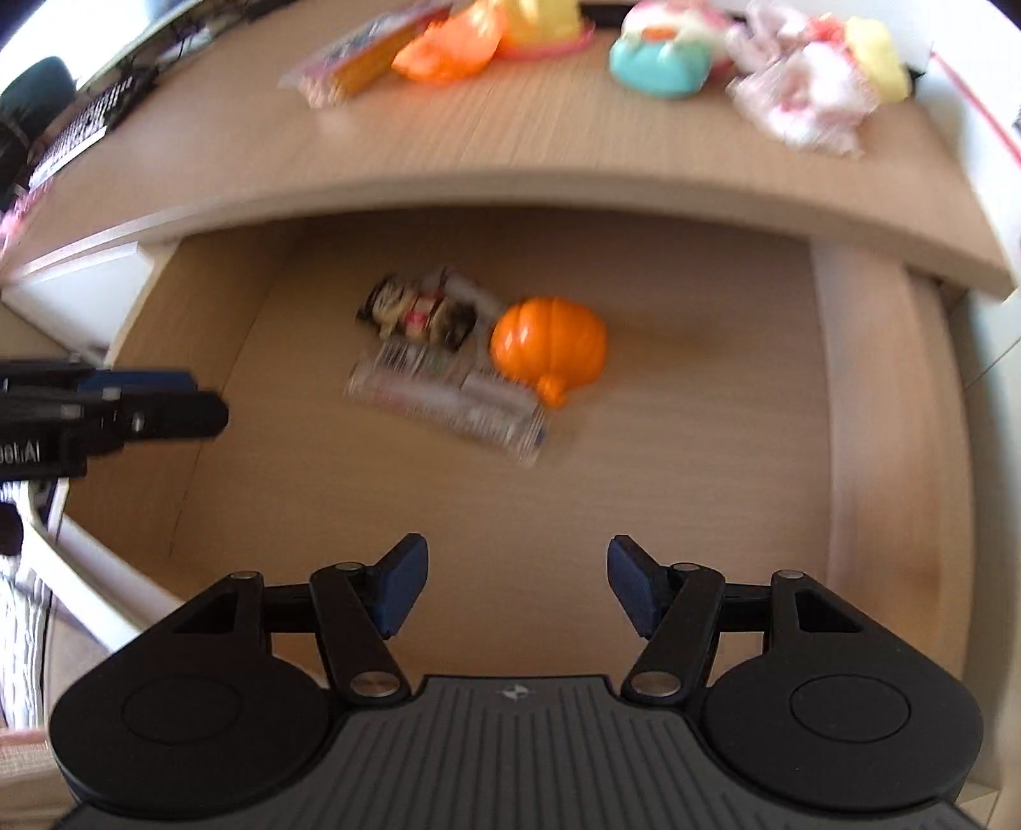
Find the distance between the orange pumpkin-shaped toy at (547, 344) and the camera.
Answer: 25.1 centimetres.
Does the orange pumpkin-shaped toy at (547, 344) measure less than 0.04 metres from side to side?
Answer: Nope.
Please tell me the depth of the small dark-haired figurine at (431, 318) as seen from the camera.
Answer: 28.9 centimetres.
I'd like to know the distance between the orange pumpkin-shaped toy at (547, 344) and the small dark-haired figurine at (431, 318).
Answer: 8.4 centimetres.
